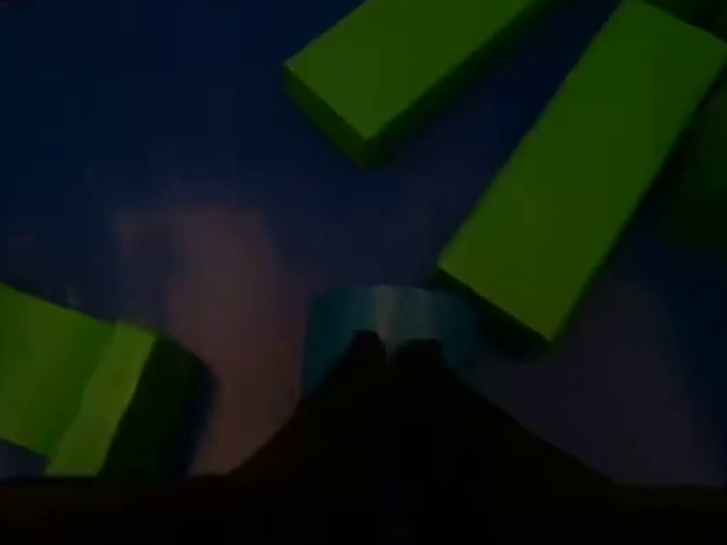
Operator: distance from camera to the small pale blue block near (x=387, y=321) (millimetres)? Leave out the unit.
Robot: 103
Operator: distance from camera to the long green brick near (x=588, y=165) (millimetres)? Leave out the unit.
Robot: 113
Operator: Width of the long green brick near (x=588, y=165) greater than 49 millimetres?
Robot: No
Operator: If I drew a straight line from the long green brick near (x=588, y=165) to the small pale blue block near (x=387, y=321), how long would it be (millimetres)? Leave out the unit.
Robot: 51
